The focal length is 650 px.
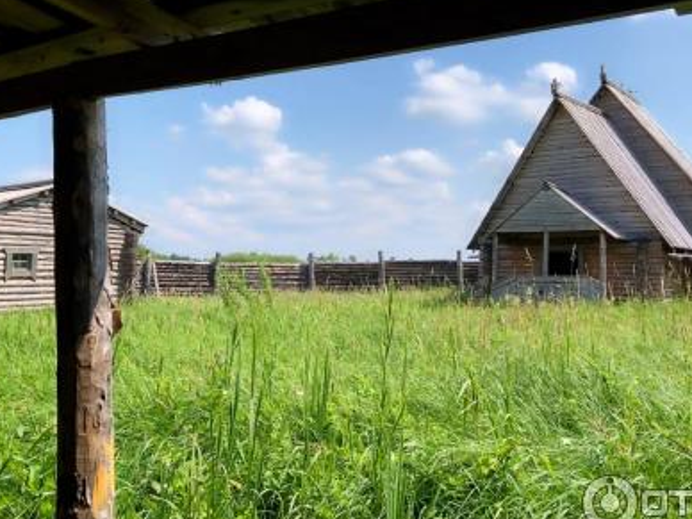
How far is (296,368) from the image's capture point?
5619mm

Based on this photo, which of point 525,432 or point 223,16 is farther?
point 525,432

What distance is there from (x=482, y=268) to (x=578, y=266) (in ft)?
9.88

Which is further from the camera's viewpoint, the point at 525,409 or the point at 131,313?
the point at 131,313

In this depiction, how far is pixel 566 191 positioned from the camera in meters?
20.7

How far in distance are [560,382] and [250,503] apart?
114 inches

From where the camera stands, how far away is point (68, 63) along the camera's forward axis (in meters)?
2.27

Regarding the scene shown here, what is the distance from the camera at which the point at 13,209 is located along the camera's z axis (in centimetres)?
2104

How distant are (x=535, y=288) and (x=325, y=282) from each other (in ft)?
46.5

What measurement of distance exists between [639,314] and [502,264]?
1104 centimetres

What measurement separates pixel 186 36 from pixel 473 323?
7.26 metres

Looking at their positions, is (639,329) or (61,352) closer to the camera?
(61,352)

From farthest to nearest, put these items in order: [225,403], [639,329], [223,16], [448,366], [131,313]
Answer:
[131,313], [639,329], [448,366], [225,403], [223,16]

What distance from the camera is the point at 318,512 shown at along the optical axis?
2.84 m

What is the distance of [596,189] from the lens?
20.1 m

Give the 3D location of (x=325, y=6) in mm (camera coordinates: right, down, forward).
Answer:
(-58, -707, 1815)

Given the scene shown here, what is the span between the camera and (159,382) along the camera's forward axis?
457cm

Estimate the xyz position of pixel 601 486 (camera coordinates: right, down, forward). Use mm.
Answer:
(1117, 991, 2939)

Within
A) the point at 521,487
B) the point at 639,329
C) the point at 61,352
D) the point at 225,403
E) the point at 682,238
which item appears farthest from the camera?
the point at 682,238

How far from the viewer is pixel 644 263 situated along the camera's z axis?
1904 cm

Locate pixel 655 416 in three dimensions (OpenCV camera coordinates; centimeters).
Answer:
(190, 97, 415)

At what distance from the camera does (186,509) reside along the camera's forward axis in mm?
2364

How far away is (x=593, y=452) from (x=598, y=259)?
58.1 feet
